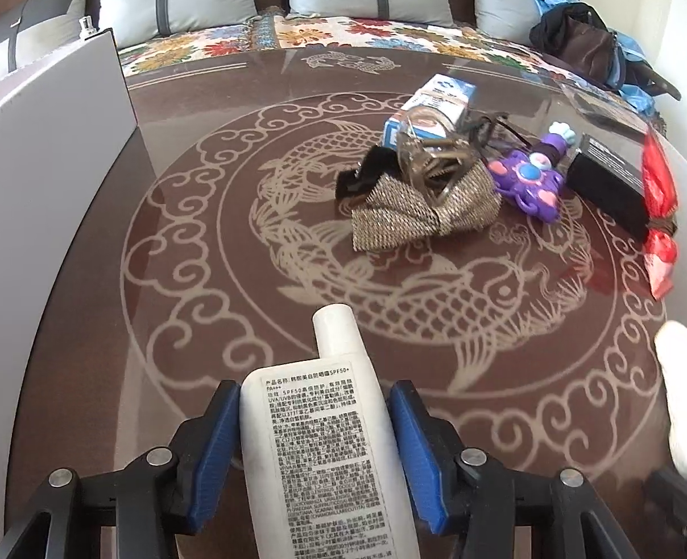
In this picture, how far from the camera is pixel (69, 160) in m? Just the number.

0.158

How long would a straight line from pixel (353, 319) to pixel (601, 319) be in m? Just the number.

0.143

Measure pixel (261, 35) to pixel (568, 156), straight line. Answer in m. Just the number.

0.773

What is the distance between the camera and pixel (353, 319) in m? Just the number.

0.135

